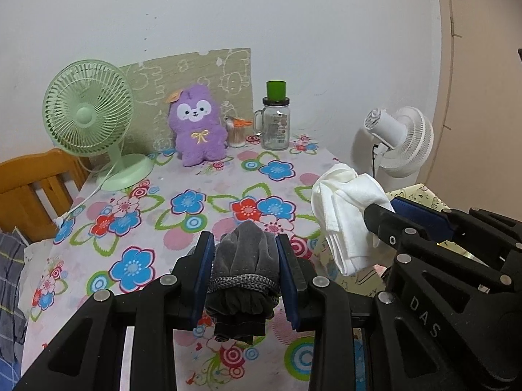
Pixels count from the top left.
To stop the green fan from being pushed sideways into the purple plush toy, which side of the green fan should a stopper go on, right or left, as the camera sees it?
right
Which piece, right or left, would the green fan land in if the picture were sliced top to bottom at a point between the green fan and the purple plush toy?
left
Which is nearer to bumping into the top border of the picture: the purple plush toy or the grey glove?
the purple plush toy
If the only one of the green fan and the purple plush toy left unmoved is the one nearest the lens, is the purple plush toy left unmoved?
no
